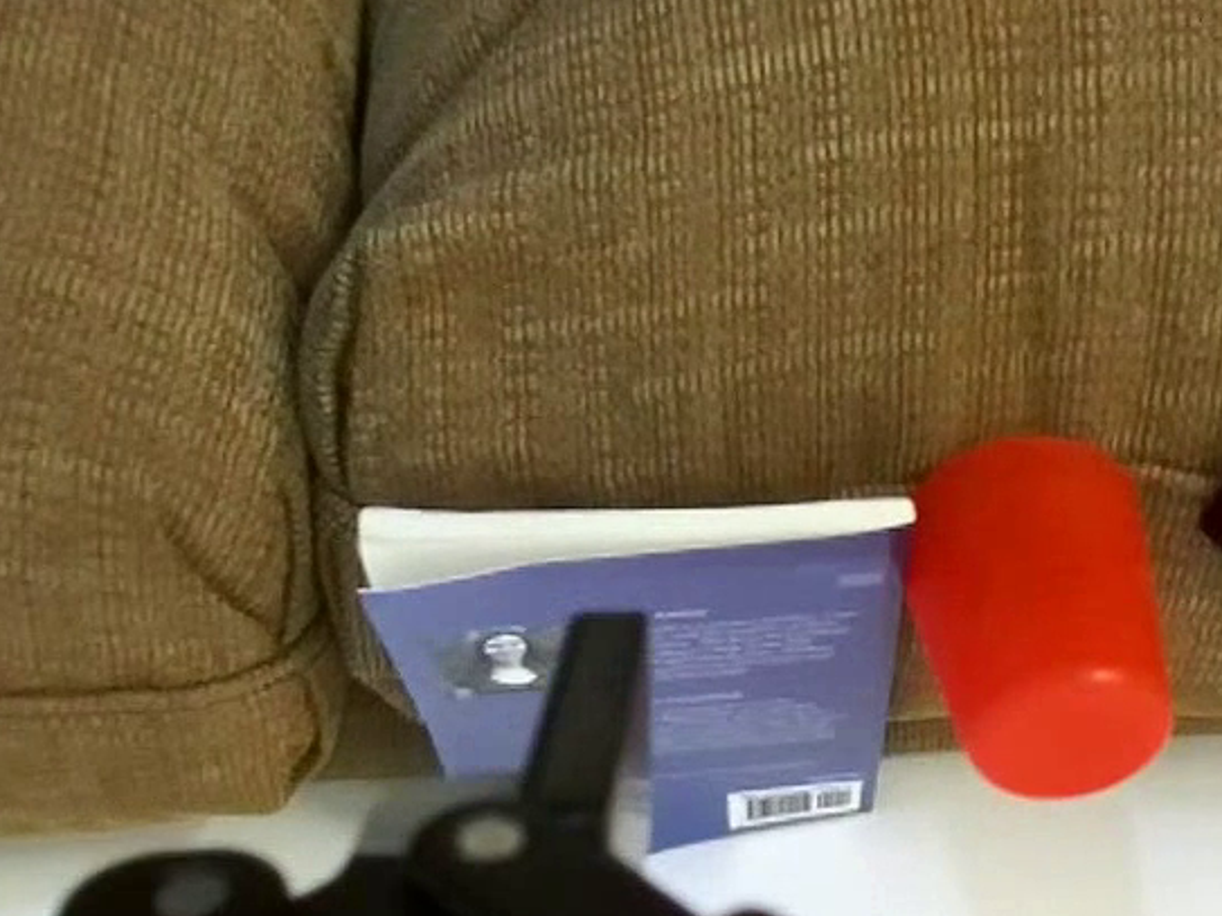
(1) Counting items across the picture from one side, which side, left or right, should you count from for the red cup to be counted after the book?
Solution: left
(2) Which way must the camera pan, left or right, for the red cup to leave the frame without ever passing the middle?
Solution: left
